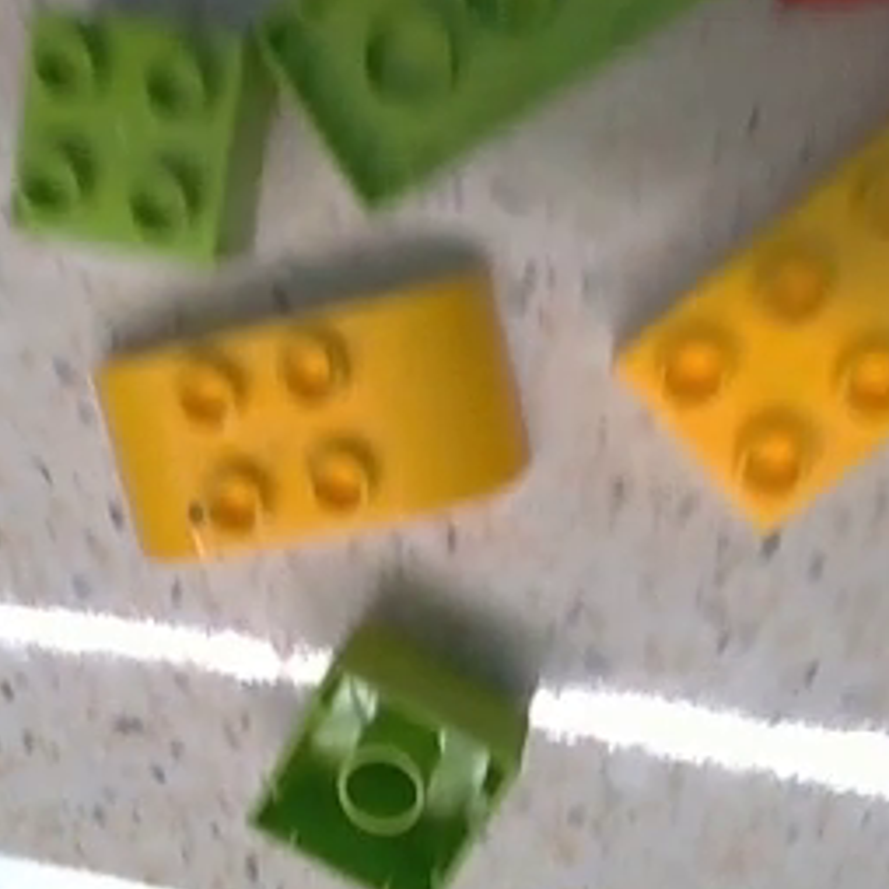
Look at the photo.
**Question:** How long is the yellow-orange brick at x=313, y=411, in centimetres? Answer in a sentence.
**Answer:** The estimated length of the yellow-orange brick at x=313, y=411 is 6.1 cm.

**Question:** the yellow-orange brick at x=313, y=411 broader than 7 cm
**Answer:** No

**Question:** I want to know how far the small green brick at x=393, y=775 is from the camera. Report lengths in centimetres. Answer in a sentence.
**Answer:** Looking through the camera, the small green brick at x=393, y=775 is about 20.6 cm away.

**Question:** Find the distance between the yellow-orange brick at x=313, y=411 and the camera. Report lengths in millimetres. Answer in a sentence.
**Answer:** The yellow-orange brick at x=313, y=411 has a depth from the camera of 194 mm.

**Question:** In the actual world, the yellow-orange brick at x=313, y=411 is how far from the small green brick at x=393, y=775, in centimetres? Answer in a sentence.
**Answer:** Taking depth into account, the yellow-orange brick at x=313, y=411 and the small green brick at x=393, y=775 are 5.6 cm apart.

